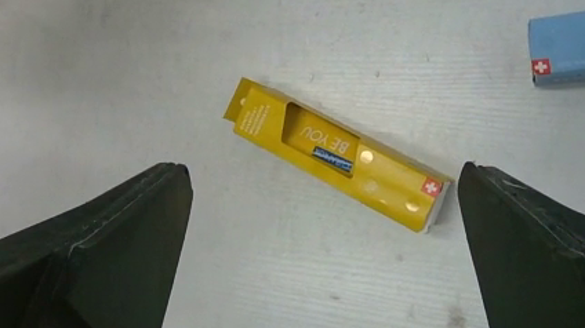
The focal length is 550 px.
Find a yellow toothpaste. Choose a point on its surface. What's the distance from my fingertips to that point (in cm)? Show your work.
Where the fingertips would meet: pixel (314, 163), depth ≈ 14.9 cm
Yellow toothpaste: pixel (403, 189), depth ≈ 34.8 cm
Ahead = object depth - fingertip depth = 34.8 - 14.9 = 19.9 cm
Right of the fingertips ≈ 5.3 cm
Down from the fingertips ≈ 4.2 cm
Total distance = sqrt(ahead^2 + right^2 + down^2) = sqrt(19.9^2 + 5.3^2 + 4.2^2) = 21.0 cm
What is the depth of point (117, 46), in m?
0.505
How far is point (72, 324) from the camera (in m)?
0.084
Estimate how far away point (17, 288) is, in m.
0.069
